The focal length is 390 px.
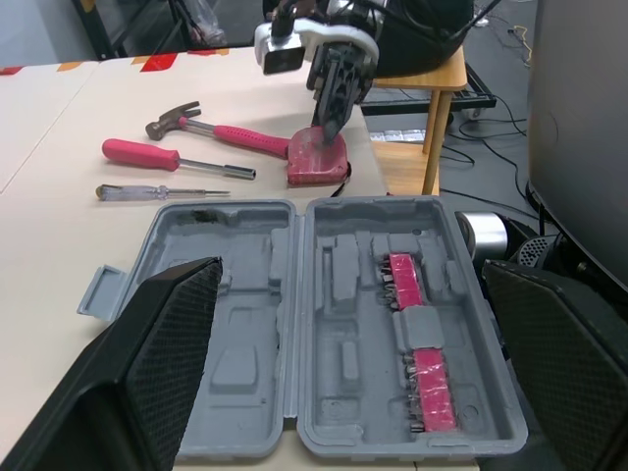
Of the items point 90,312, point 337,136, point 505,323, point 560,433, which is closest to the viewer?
point 560,433

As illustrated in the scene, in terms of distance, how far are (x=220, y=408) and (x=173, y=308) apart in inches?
6.78

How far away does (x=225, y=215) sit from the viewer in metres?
0.33

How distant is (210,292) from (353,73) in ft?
1.03

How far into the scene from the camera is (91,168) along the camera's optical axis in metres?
0.40

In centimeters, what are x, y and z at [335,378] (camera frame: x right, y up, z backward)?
(1.0, -8.4, -22.9)

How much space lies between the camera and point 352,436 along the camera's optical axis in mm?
201

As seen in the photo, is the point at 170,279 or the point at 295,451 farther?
the point at 295,451

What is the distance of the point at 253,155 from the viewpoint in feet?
1.35

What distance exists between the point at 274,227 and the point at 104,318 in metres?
0.14

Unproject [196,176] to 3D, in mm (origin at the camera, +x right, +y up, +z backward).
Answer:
(-123, 62, -389)

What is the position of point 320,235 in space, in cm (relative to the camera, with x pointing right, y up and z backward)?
(0.2, 0.2, -31.3)

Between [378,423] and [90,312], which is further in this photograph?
[90,312]

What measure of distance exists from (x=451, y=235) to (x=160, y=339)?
0.28 meters

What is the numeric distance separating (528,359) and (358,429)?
0.477 ft

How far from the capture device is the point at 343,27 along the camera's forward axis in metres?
0.34

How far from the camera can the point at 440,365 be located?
8.99 inches

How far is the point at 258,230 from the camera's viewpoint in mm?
322

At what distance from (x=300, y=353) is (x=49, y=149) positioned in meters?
0.39

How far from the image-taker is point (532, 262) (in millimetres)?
322

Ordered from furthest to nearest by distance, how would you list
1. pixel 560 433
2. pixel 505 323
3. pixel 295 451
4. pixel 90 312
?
1. pixel 90 312
2. pixel 295 451
3. pixel 505 323
4. pixel 560 433

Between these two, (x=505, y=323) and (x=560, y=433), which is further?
(x=505, y=323)

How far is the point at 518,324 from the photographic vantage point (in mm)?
85
